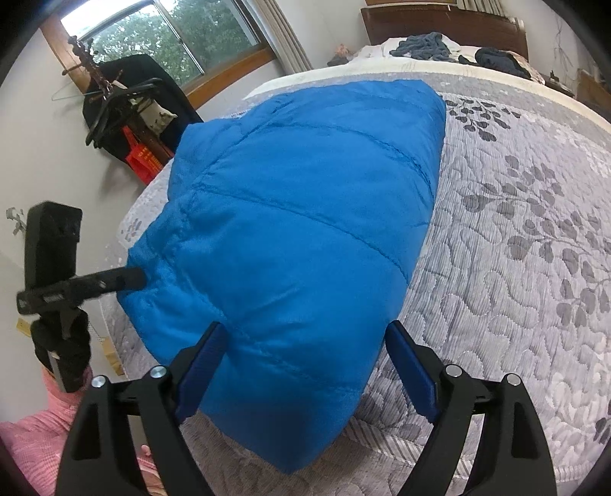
- the surface at (466, 169) distance from lens: 20.2 cm
- farther one between the surface at (450, 375) and the surface at (389, 421): The surface at (389, 421)
- d_depth(the surface at (156, 137), the surface at (419, 324)): 81.5 cm
- the surface at (167, 180) range from camera: 50.6 cm
- viewer distance to the surface at (423, 298): 16.3 cm
- range the surface at (167, 180) to the surface at (156, 137): 80.9 cm
